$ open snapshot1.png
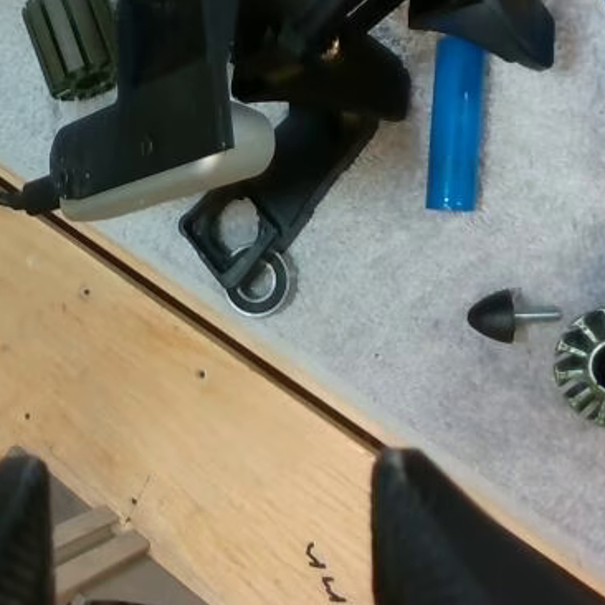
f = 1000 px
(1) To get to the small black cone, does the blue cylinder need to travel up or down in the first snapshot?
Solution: down
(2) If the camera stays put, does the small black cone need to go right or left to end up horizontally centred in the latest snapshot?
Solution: left
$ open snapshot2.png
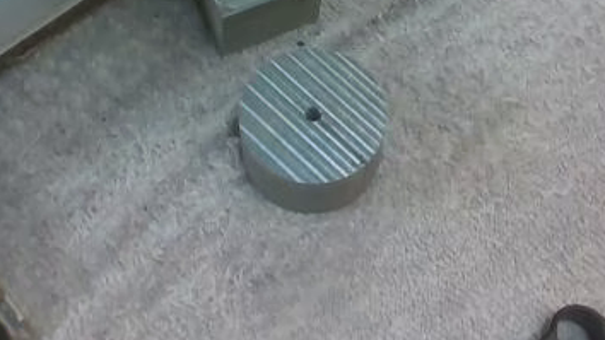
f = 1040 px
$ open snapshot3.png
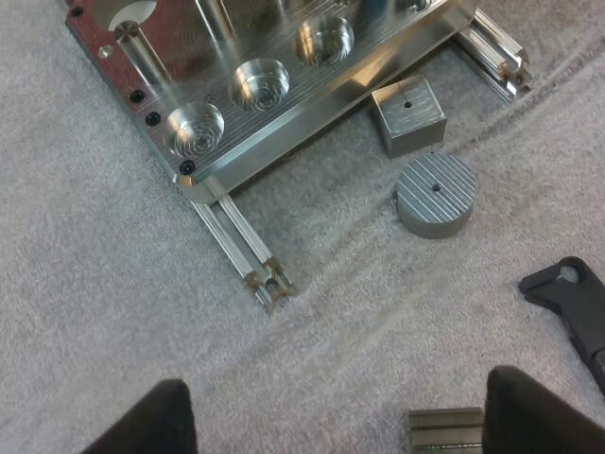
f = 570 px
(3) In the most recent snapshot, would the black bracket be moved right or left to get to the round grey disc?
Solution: left
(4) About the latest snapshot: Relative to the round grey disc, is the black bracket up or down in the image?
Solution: down
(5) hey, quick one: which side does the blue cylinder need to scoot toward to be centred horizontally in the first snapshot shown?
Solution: left
